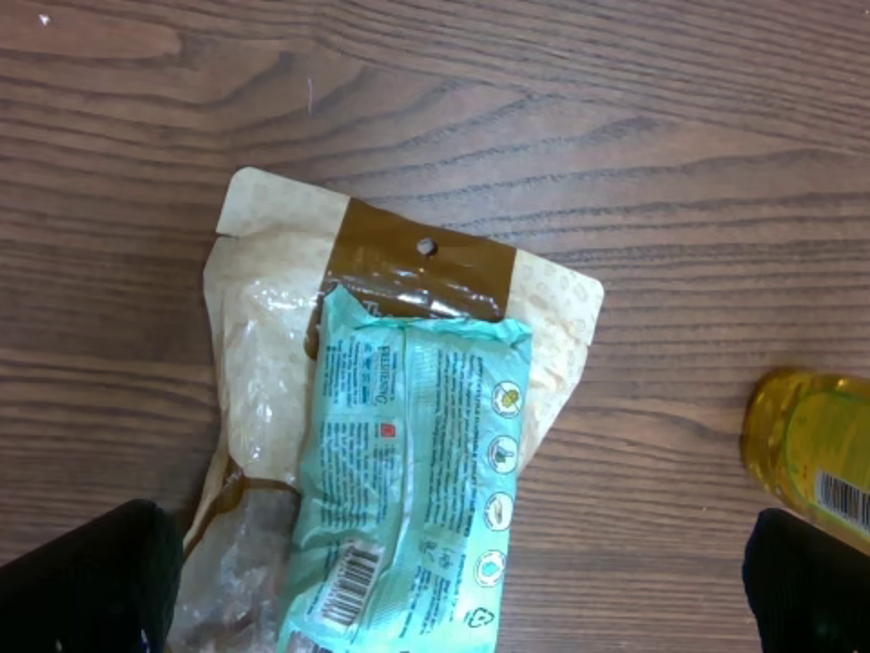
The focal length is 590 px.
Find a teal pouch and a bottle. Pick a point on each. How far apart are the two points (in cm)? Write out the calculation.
Teal pouch: at (410, 450), depth ≈ 20.1 cm
Bottle: at (865, 454), depth ≈ 21.3 cm
Difference across the image ≈ 16.5 cm
Depth difference = 21.3 − 20.1 = 1.2 cm
Total distance = √(difference across the image² + depth difference²) = √(16.5² + 1.2²) = 16.5 cm
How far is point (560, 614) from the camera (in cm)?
27.1
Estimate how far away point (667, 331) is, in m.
0.26
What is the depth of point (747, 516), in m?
0.28
